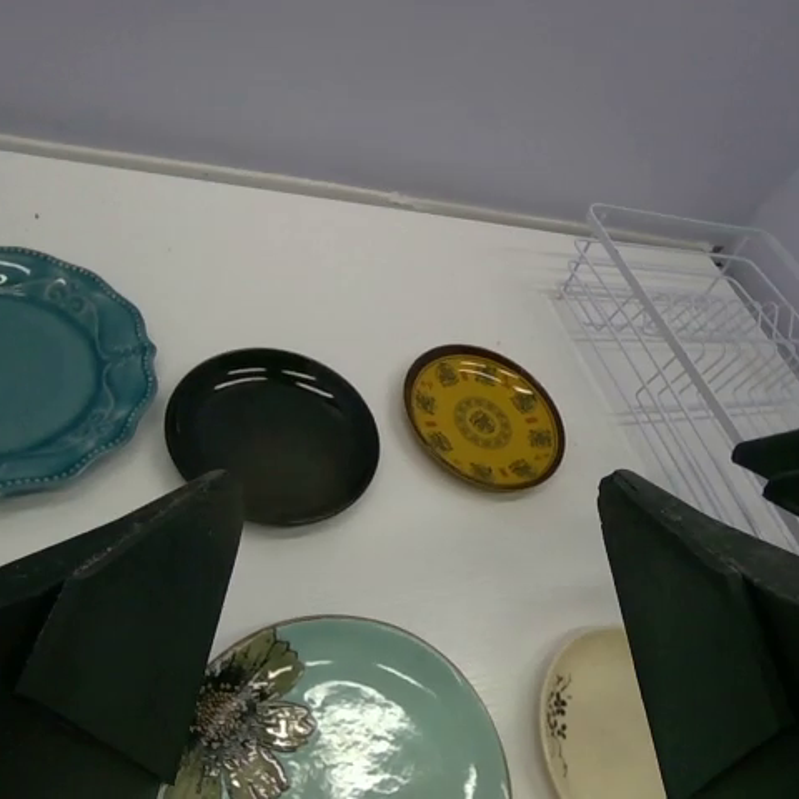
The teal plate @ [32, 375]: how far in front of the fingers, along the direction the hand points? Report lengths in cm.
approx. 19.8 centimeters

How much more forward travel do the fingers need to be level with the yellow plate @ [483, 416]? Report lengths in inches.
approx. 10.6 inches

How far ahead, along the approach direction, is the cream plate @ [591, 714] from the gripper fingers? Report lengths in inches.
approx. 1.3 inches

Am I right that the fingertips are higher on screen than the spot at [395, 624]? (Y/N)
Y

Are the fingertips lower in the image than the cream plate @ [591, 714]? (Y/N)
N

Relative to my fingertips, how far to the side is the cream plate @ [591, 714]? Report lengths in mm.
right: 105 millimeters

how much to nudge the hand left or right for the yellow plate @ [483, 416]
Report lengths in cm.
right: 3.9 centimeters

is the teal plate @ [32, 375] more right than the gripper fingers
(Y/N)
N

